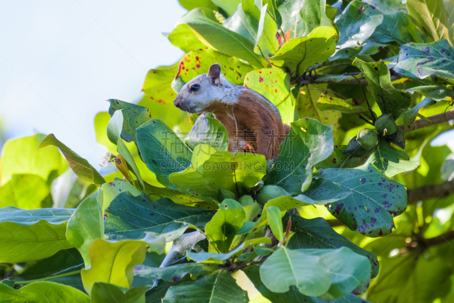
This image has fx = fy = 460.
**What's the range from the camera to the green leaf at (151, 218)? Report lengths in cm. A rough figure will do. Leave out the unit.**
59

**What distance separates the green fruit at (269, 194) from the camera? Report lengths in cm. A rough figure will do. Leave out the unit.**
58

